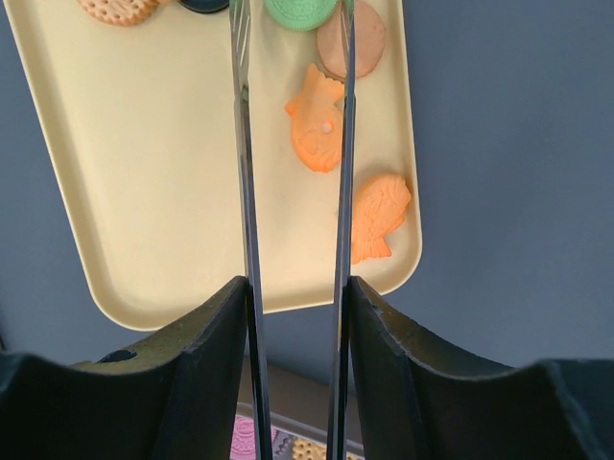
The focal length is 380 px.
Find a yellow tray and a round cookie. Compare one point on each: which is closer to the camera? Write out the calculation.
Yellow tray: at (132, 101), depth ~ 23.1 cm
Round cookie: at (297, 14), depth ~ 20.9 cm
Comparison: 20.9 < 23.1
Closer: round cookie
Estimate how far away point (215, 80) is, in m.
0.230
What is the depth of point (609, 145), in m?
0.251
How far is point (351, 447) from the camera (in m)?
0.242
